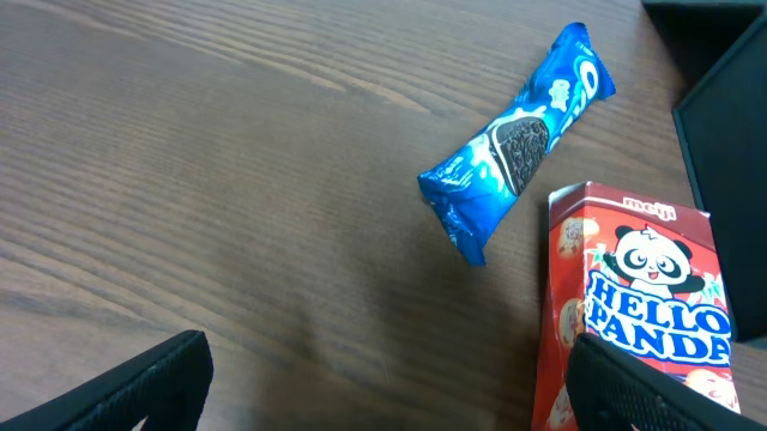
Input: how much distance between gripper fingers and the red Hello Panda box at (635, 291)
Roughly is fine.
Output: Approx. 12 centimeters
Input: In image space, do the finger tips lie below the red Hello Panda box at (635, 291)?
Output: Yes
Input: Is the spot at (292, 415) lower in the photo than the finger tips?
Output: Yes
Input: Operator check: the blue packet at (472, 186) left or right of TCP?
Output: Right
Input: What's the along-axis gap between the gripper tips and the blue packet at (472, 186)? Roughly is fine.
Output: Approx. 10 centimeters
